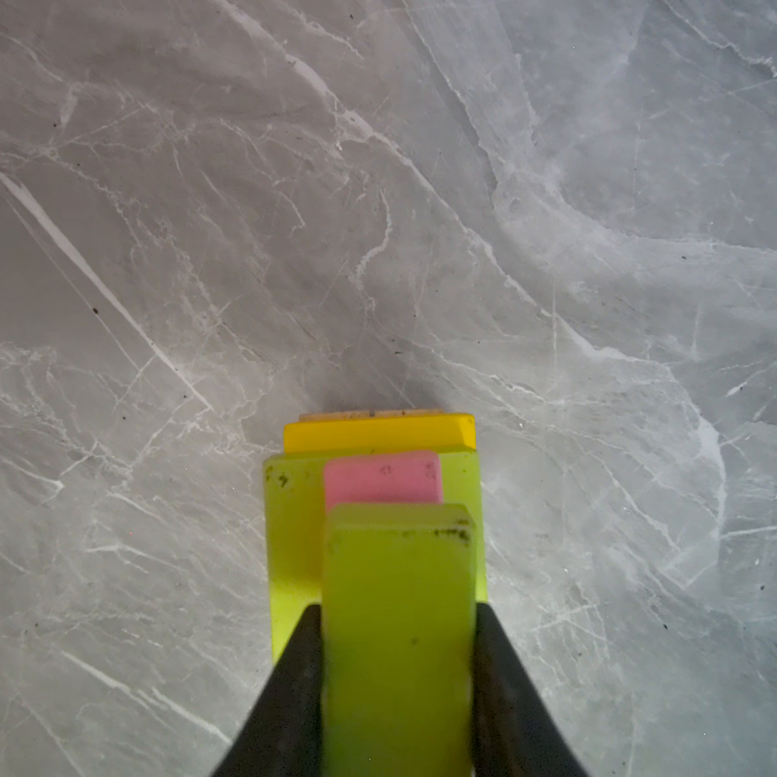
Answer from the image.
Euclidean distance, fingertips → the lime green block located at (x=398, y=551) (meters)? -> 0.023
